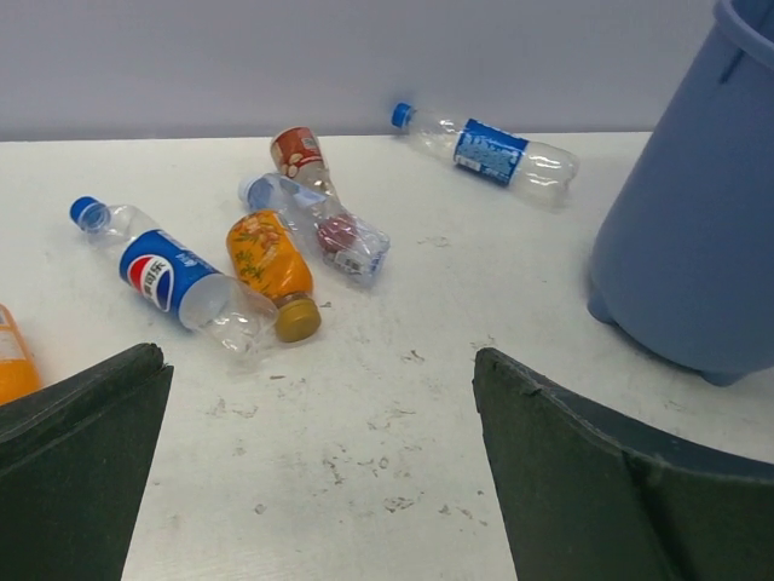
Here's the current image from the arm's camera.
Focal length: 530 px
Q: If the end effector travels 9.4 centimeters straight along where it's pointed, does it stop short of the orange bottle at (272, 269)?
A: Yes
Q: If the end effector travels 35 centimeters straight along where it's pointed, does it stop short of the blue-labelled bottle at (215, 305)?
A: No
Q: By how much, and which way, is the blue-labelled bottle at (215, 305) off to the side of the gripper?
A: 9.4 centimeters left
Q: Sideways, where's the orange bottle at (272, 269) compared to the fingertips?
A: 5.3 centimeters left
